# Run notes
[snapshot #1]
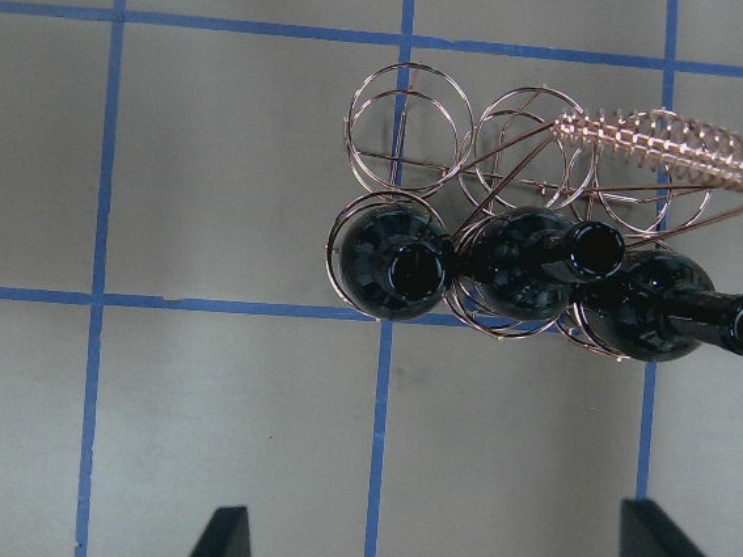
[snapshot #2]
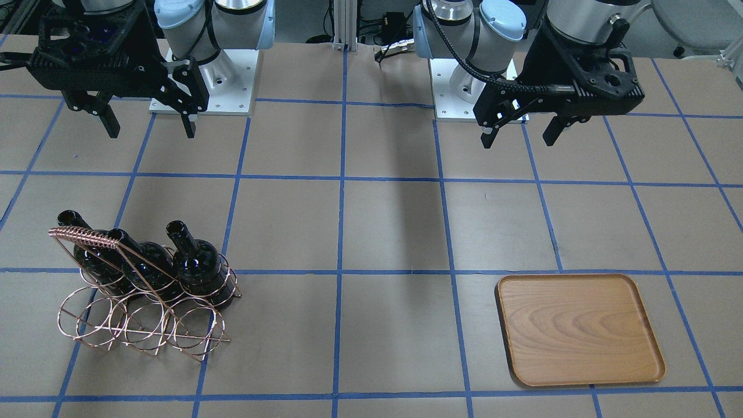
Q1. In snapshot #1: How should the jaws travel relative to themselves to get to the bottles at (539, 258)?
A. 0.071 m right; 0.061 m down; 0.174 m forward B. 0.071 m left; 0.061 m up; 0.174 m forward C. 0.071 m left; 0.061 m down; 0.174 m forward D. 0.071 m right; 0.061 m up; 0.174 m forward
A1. D

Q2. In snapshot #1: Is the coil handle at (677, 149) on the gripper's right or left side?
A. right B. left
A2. A

